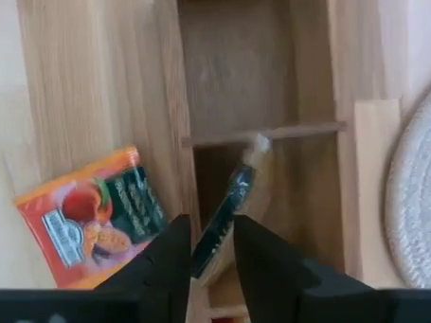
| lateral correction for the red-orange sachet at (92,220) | left |
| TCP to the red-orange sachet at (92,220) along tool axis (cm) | 5.6 |
